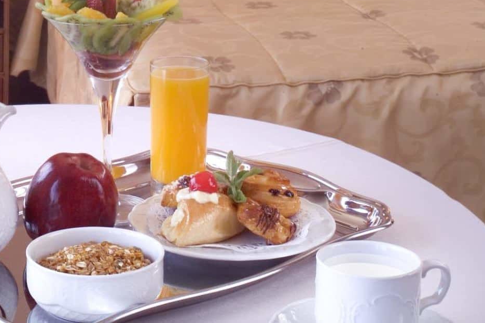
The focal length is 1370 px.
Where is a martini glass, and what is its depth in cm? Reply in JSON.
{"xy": [107, 60], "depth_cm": 133.0}
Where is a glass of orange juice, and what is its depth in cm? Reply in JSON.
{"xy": [179, 117], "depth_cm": 142.3}
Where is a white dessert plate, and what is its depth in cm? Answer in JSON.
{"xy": [243, 242], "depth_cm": 123.1}
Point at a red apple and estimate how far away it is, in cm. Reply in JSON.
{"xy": [70, 194], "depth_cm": 123.1}
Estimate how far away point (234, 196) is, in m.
1.238
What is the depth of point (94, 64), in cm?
134.2
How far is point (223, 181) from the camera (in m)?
1.263
